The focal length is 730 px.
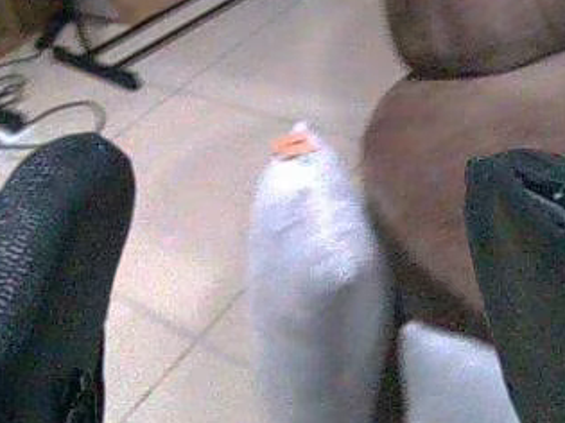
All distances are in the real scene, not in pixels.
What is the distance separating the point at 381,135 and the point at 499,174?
768mm

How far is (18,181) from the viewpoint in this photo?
0.09 meters

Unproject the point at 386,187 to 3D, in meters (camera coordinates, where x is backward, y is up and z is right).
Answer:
(-0.790, 0.027, 0.111)

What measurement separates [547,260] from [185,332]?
1122mm

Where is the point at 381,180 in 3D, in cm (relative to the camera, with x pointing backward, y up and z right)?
(-80.3, 3.5, 10.7)

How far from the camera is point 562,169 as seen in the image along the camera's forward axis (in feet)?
0.31

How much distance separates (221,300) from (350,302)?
1.684ft

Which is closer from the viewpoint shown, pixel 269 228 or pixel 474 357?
pixel 474 357

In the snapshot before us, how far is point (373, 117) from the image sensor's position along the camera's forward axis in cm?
89.7

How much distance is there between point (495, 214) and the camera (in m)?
0.10

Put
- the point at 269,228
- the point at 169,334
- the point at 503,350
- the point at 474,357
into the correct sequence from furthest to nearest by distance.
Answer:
the point at 169,334, the point at 269,228, the point at 474,357, the point at 503,350

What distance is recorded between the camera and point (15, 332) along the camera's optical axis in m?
0.06

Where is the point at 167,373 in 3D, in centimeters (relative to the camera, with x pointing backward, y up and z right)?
(-112.0, -24.0, -17.2)

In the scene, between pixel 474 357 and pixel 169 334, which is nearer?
pixel 474 357

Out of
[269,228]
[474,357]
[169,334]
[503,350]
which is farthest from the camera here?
[169,334]

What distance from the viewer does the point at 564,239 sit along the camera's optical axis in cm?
7.7

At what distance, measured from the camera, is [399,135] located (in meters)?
0.84

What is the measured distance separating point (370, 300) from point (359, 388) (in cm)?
12.4

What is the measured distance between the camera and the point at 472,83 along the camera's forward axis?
2.899 ft

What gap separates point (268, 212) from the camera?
80.2cm

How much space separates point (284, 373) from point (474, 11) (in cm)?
47.1

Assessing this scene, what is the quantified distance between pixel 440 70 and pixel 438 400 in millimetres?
436

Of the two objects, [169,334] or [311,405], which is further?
[169,334]
